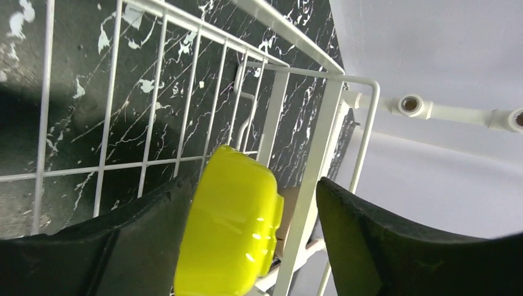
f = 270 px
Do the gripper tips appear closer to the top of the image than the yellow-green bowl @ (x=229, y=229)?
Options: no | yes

yes

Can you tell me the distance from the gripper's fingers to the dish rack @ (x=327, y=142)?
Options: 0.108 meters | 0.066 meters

0.108 meters

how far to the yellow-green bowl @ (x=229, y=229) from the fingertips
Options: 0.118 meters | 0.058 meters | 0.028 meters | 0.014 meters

0.028 meters

